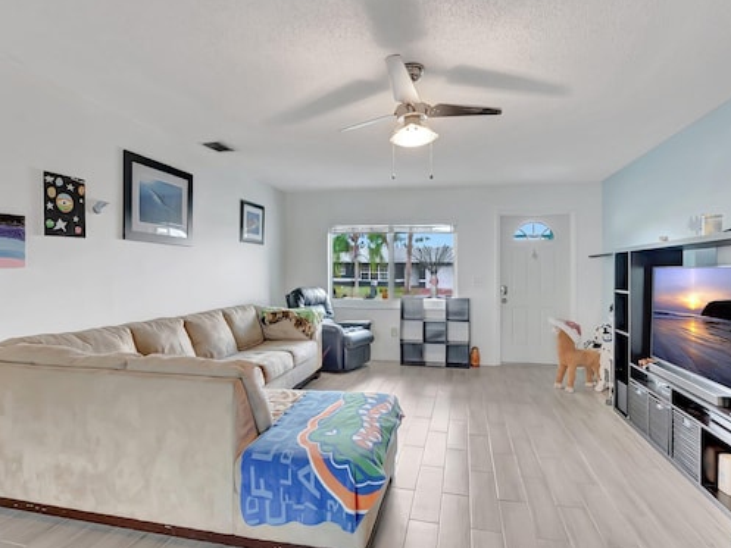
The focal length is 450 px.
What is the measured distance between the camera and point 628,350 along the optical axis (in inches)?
143

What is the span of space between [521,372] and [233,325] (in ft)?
11.4

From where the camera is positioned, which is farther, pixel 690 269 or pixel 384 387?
pixel 384 387

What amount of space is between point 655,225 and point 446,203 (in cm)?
258

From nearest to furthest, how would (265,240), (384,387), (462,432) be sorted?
(462,432)
(384,387)
(265,240)

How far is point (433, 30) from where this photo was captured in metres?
2.15

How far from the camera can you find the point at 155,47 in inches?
91.8

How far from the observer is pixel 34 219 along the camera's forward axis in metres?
2.70

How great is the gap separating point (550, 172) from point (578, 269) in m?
1.41

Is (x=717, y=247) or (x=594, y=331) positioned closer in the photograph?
(x=717, y=247)

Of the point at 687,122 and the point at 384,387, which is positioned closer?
the point at 687,122

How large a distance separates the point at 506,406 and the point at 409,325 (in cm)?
204

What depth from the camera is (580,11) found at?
78.9 inches

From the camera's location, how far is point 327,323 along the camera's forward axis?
17.6ft

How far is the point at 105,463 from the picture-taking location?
2041mm

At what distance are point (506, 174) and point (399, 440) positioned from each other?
339cm

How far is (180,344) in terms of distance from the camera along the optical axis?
11.5 ft

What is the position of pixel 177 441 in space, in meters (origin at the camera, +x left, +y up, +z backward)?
(0.82, -0.73, -1.95)

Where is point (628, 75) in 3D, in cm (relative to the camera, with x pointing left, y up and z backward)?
(-153, 115, -264)

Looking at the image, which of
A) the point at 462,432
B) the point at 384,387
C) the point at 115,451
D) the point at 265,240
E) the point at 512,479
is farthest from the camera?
the point at 265,240

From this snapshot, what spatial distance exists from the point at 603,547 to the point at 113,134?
3.91 metres

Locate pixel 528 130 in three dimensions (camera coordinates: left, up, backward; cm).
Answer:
(-132, 116, -365)

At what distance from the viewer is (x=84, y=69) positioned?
2.60 metres
